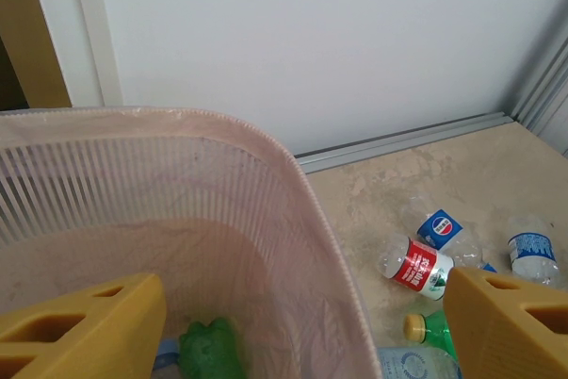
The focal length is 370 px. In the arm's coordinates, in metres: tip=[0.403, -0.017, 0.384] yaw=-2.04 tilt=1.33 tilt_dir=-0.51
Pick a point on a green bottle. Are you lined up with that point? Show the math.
Green bottle: pixel (212, 352)
Where the gripper would land if lowered vertically: below the picture
Error right in the picture ≈ -0.044 m
Error up in the picture ≈ 0.099 m
Picture right, in the arm's axes = (cos(yaw), sin(yaw)) = (cos(-2.04), sin(-2.04)) = (-0.452, -0.892)
Picture up, in the arm's axes = (-sin(yaw), cos(yaw)) = (0.892, -0.452)
Move = error right * picture right + error up * picture up = -0.044 * (-0.452, -0.892) + 0.099 * (0.892, -0.452) = (0.108, -0.006) m
Goal = tip + move = (0.403, -0.017) + (0.108, -0.006) = (0.511, -0.023) m
Length of the move = sqrt(0.108^2 + (-0.006)^2) = 0.108 m
Lined up (within 0.02 m)? 0.108 >= 0.02, so no
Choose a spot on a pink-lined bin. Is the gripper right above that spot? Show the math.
Pink-lined bin: pixel (188, 121)
Where the gripper would land if lowered vertically: below the picture
Error right in the picture ≈ -0.066 m
Error up in the picture ≈ 0.153 m
Picture right, in the arm's axes = (cos(yaw), sin(yaw)) = (cos(-2.04), sin(-2.04)) = (-0.452, -0.892)
Picture up, in the arm's axes = (-sin(yaw), cos(yaw)) = (0.892, -0.452)
Move = error right * picture right + error up * picture up = -0.066 * (-0.452, -0.892) + 0.153 * (0.892, -0.452) = (0.166, -0.010) m
Goal = tip + move = (0.403, -0.017) + (0.166, -0.010) = (0.569, -0.027) m
Length of the move = sqrt(0.166^2 + (-0.010)^2) = 0.166 m
Lined up (within 0.02 m)? 0.166 >= 0.02, so no
